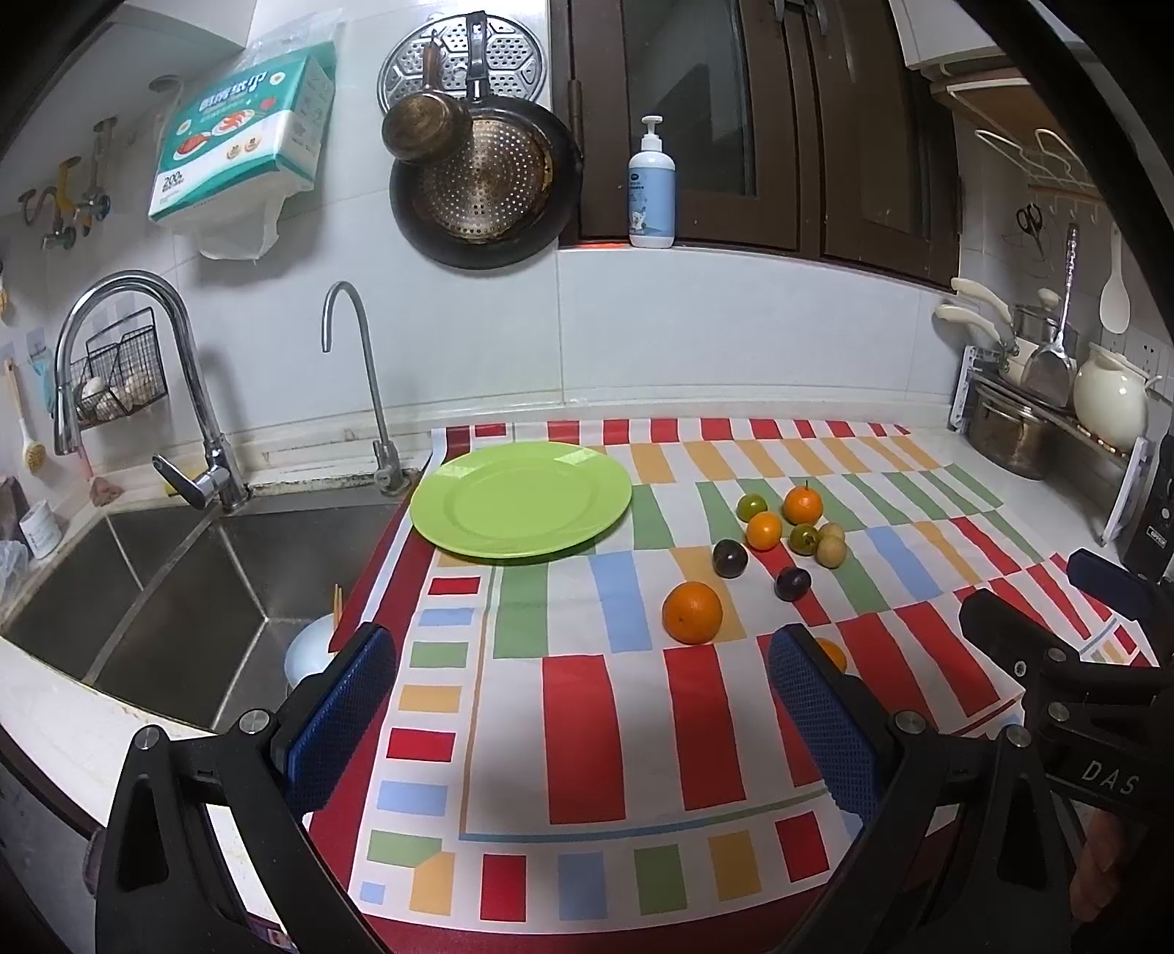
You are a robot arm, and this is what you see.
[request] How wide must the gripper open to fit around the bigger orange located at column 690, row 614?
[reply] 0.040 m
[request] How far is it from the strainer pan located at column 486, row 207 over to the bigger orange located at column 690, row 614?
[reply] 0.464 m
